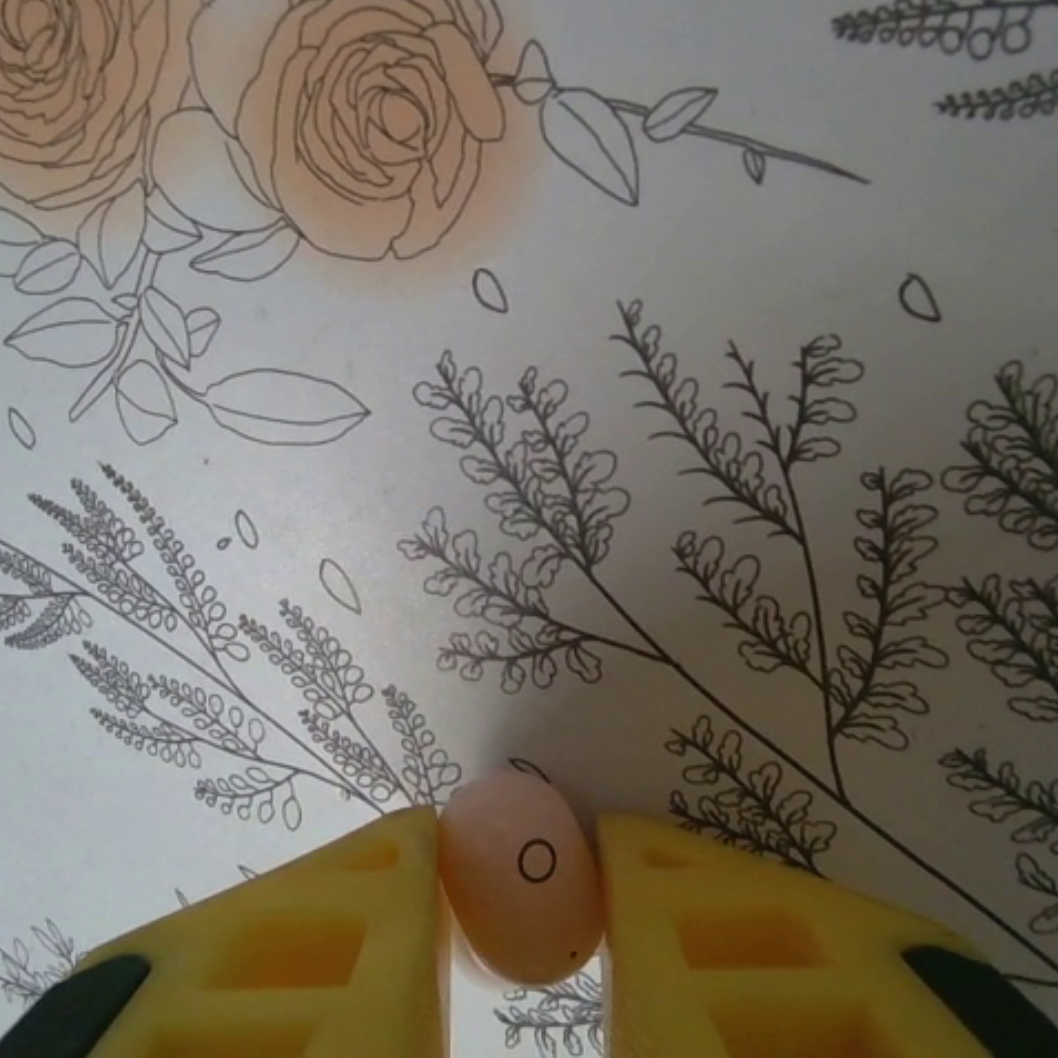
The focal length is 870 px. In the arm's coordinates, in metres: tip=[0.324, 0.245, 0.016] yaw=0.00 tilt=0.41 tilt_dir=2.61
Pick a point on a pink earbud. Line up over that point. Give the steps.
Pink earbud: at (517, 892)
Going straight down, the gripper lands at: (523, 855)
Error right in the picture ≈ 0.002 m
Error up in the picture ≈ 0.002 m
Picture right, in the arm's axes = (cos(yaw), sin(yaw)) = (cos(0.00), sin(0.00)) = (1.000, 0.000)
Picture up, in the arm's axes = (-sin(yaw), cos(yaw)) = (0.000, 1.000)
Move = error right × picture right + error up × picture up = 0.002 × (1.000, 0.000) + 0.002 × (0.000, 1.000) = (0.002, 0.002) m
Target = tip + move = (0.324, 0.245) + (0.002, 0.002) = (0.326, 0.247) m
Length of the move = √(0.002² + 0.002²) = 0.003 m
Lined up before moving (within 0.02 m)? 0.003 < 0.02, so yes
